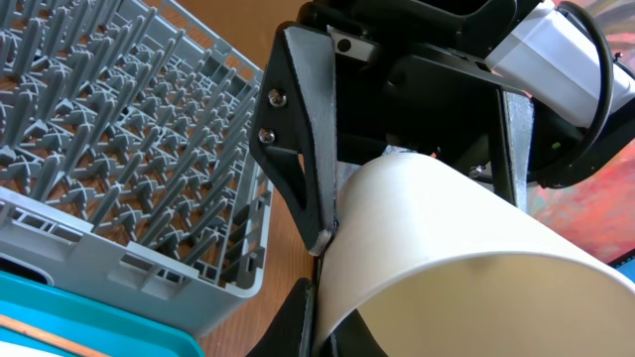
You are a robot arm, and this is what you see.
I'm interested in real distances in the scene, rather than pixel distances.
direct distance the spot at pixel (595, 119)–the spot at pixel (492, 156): 0.247 metres
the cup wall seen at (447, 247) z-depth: 0.063 metres
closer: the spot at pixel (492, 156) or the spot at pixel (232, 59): the spot at pixel (492, 156)
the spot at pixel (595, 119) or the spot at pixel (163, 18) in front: the spot at pixel (595, 119)
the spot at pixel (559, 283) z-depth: 0.089 metres
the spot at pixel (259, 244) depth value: 0.375 metres
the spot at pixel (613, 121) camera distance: 0.309 metres
